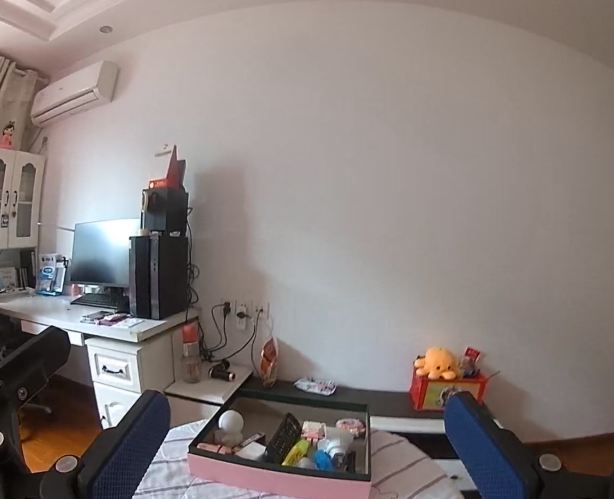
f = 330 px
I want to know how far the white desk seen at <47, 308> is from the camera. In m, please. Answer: About 1.353 metres.
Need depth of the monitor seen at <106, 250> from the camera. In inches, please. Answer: About 61.4 inches.
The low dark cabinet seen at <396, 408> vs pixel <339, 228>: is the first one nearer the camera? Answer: Yes.
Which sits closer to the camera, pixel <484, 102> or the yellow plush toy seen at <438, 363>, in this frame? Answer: The yellow plush toy seen at <438, 363>.
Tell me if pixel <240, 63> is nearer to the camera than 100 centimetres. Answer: No.
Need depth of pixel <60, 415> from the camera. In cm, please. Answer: About 143.4 centimetres.
